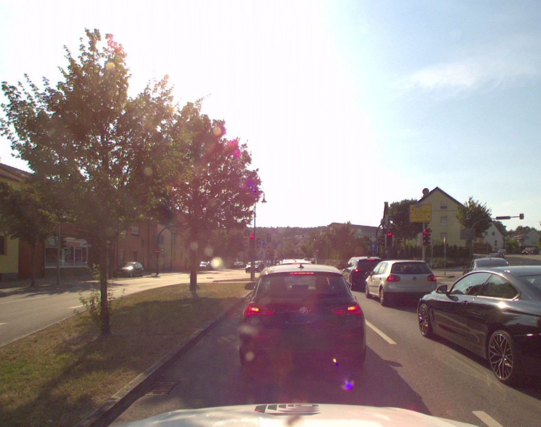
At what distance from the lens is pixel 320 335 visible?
486 cm

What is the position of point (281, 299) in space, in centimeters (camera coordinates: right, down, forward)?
(15, 110, 491)

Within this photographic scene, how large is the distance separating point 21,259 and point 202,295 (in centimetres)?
2328

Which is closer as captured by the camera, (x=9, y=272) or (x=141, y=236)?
(x=9, y=272)

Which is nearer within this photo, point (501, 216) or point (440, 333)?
point (440, 333)

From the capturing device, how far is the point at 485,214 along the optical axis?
182 ft

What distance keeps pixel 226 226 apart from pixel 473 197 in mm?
51815

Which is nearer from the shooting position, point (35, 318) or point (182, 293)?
point (35, 318)

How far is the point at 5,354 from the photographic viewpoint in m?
5.74

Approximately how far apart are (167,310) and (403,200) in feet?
163

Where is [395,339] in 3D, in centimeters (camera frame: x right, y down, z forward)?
(234, 232, 701)

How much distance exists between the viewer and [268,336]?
15.9ft

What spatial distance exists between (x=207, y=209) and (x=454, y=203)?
61.5 meters

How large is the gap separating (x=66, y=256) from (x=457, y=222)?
59474mm

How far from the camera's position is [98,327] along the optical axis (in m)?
7.39

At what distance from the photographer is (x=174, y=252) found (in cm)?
6378

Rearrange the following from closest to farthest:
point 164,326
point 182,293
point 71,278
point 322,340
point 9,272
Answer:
1. point 322,340
2. point 164,326
3. point 182,293
4. point 9,272
5. point 71,278

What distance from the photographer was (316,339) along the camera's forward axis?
4706mm

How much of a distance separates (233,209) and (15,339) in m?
9.99

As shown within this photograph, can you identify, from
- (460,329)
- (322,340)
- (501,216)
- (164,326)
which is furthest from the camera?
(501,216)

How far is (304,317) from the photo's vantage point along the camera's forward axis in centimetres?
488

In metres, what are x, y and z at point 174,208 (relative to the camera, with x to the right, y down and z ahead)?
(-4.15, -0.13, 17.42)

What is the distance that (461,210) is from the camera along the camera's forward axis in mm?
57812
